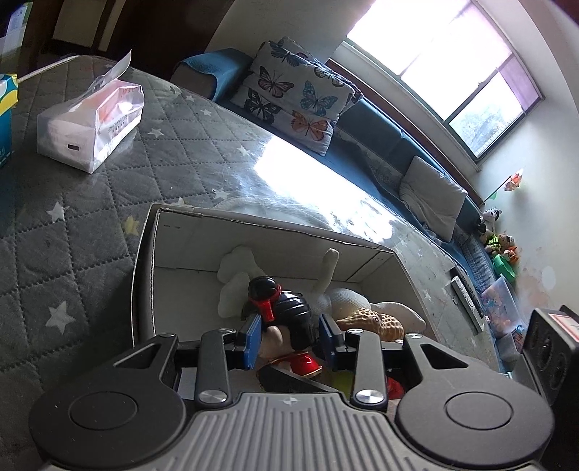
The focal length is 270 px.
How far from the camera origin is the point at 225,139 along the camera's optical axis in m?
0.383

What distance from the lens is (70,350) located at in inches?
5.06

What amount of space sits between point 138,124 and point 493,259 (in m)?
2.505

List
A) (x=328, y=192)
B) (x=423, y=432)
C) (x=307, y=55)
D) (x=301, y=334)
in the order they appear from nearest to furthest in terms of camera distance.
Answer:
(x=423, y=432) < (x=301, y=334) < (x=328, y=192) < (x=307, y=55)

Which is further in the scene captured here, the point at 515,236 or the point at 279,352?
the point at 515,236

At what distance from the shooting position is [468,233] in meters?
2.085

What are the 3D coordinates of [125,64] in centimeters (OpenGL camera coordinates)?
(-18.9, 21.5, -20.5)

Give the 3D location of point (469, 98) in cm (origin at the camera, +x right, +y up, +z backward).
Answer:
(187.7, 164.3, -201.7)

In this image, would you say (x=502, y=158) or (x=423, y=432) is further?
(x=502, y=158)

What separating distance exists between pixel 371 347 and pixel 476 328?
63.1 centimetres

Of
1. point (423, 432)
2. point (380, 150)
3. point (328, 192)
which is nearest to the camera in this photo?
point (423, 432)

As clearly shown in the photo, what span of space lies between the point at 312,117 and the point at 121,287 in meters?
1.439

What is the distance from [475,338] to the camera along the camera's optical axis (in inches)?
19.78

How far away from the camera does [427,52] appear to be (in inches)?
71.07

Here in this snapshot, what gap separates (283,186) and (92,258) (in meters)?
0.283

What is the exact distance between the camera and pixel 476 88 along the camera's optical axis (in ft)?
6.315

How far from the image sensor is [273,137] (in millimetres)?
477

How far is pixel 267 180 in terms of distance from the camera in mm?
376

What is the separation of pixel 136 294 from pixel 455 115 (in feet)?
10.254

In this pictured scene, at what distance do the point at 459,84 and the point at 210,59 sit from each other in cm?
248.9

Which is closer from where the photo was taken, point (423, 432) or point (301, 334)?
point (423, 432)

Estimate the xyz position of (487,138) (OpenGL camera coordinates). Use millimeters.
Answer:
(2272, 1330, -2292)

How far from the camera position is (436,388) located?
0.058 metres
